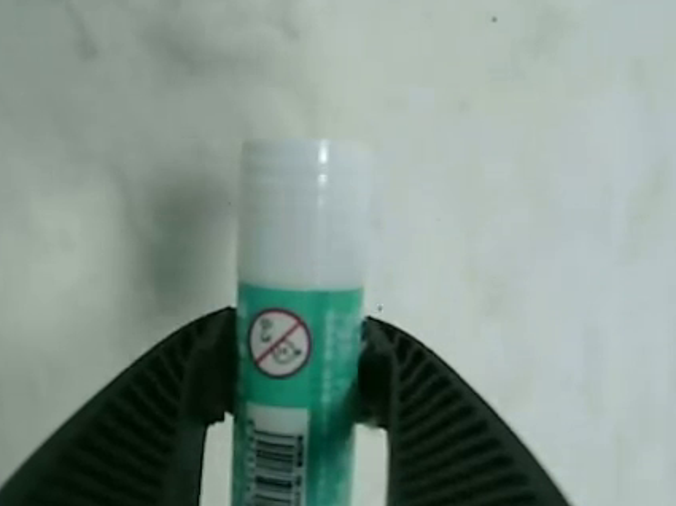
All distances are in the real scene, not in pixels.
I want to know how far pixel (412, 241) is from pixel (256, 333). Roughly is fine. Tell me briefly.
That's roughly 61 mm.
how far away is pixel (223, 392) from the camera in this shot
Roughly is fine. Tell me briefly.
129 mm.
Let me know the depth of pixel (387, 277). Roughly is fine. Tell me briefly.
The depth is 175 mm.
